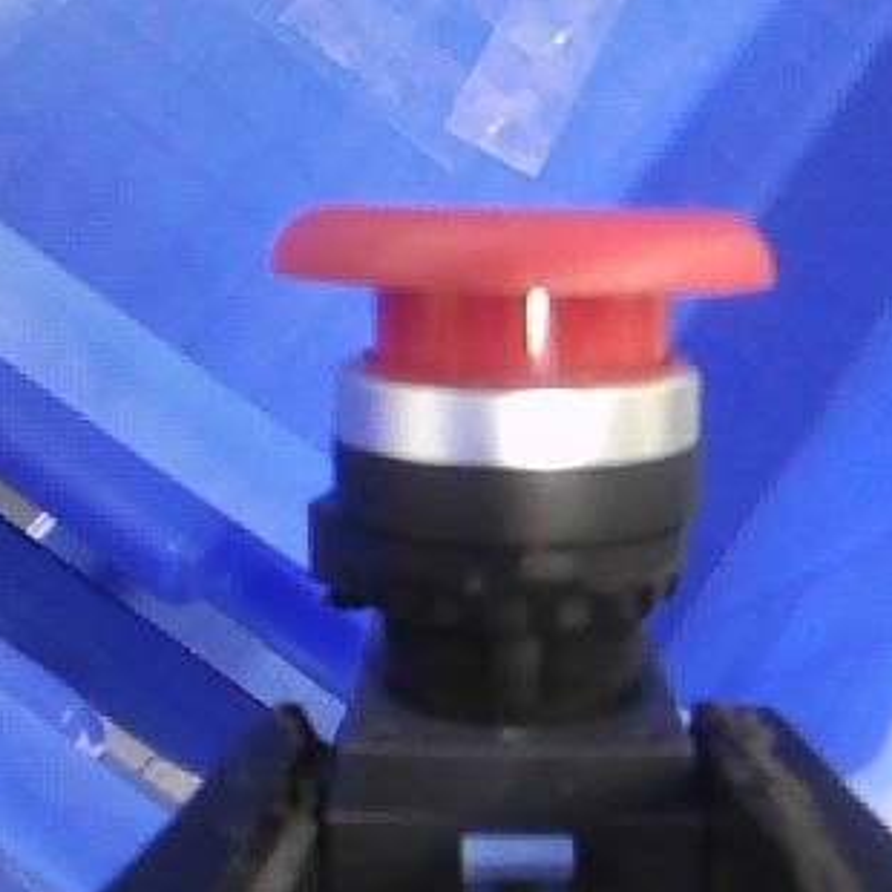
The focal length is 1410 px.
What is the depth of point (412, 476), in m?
0.104
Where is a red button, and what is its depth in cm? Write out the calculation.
Pixel: (493, 297)
Opposite edges: (525, 211), (525, 384)
Apparent size = 384 - 211 = 173 px
True size ~ 1.2 cm
Distance = focal length * true size / apparent size = 1410 * 1.2 / 173 = 9.8 cm
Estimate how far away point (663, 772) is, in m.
0.106
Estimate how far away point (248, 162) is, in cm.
38.4
